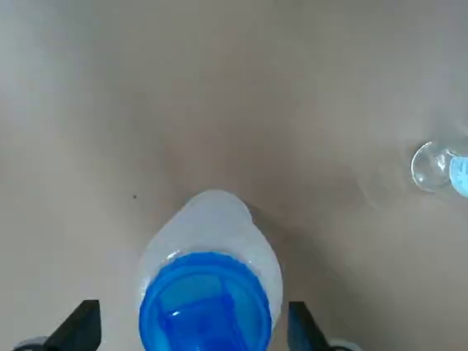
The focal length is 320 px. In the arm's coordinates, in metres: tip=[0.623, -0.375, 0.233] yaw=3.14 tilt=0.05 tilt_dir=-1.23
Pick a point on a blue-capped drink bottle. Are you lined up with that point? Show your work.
Blue-capped drink bottle: at (211, 248)
Spot straight below the gripper: (196, 305)
Offset right in the picture ~ 0.007 m
Offset up in the picture ~ 0.027 m
Picture right, in the arm's axes = (cos(yaw), sin(yaw)) = (cos(3.14), sin(3.14)) = (-1.000, 0.002)
Picture up, in the arm's axes = (-sin(yaw), cos(yaw)) = (-0.002, -1.000)
Move = offset right * picture right + offset up * picture up = 0.007 * (-1.000, 0.002) + 0.027 * (-0.002, -1.000) = (-0.007, -0.027) m
Target = tip + move = (0.623, -0.375) + (-0.007, -0.027) = (0.616, -0.402) m
Distance to move = sqrt((-0.007)**2 + (-0.027)**2) = 0.028 m
Lined up (within 0.02 m)? 0.028 >= 0.02, so no
